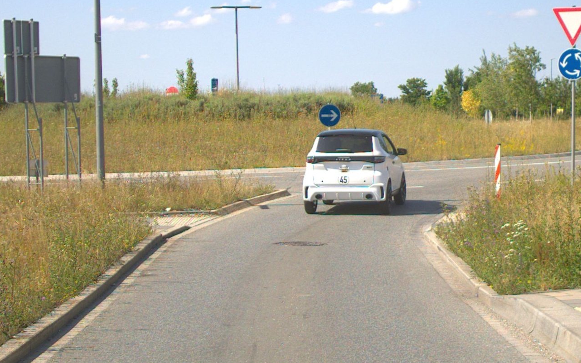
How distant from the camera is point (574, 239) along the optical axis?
1477 centimetres

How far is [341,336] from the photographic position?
12277 mm

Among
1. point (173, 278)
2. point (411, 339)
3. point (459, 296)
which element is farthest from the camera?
point (173, 278)

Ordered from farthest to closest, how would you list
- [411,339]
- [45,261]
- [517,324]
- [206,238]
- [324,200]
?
1. [324,200]
2. [206,238]
3. [45,261]
4. [517,324]
5. [411,339]

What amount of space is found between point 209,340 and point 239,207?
595 inches

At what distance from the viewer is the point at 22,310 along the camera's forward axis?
1129cm

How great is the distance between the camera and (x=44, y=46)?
2931 centimetres

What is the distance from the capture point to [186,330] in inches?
502

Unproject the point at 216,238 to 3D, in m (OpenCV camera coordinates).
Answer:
(-1.06, 0.82, 22.37)

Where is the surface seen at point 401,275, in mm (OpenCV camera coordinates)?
(1264, 1063, 17705)

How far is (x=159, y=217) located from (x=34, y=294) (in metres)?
9.08

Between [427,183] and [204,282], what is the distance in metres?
16.7

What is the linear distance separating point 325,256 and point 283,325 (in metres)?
6.64

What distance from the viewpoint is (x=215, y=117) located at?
44799 mm

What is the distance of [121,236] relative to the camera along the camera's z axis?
676 inches

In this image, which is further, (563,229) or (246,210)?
(246,210)

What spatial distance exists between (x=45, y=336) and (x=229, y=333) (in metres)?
1.61

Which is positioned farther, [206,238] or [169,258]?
[206,238]

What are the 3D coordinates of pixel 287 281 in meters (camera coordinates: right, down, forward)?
(-0.04, 1.08, 16.85)

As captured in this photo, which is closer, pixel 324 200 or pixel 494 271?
pixel 494 271

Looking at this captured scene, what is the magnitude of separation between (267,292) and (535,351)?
4.77 m

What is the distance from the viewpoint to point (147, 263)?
61.5ft

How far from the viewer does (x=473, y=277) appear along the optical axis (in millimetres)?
17385
